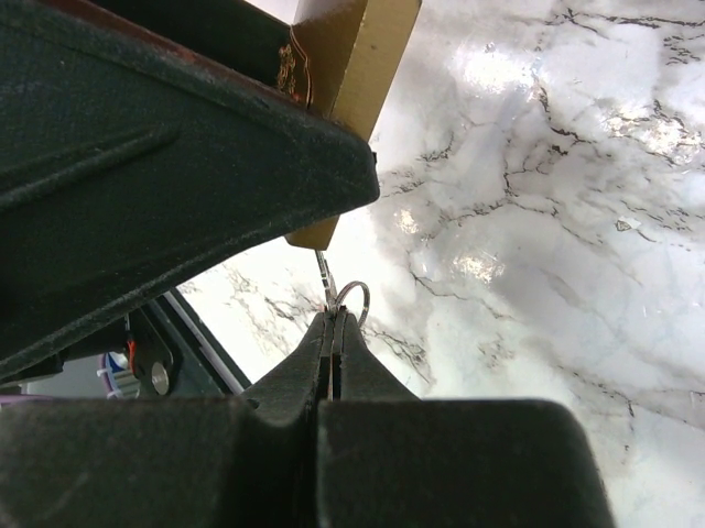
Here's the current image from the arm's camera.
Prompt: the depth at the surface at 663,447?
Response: ~0.154 m.

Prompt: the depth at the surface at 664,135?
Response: ~0.146 m.

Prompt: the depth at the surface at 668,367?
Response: ~0.151 m.

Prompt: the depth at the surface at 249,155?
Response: ~0.070 m.

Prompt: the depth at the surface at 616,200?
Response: ~0.157 m.

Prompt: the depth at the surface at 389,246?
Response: ~0.225 m.

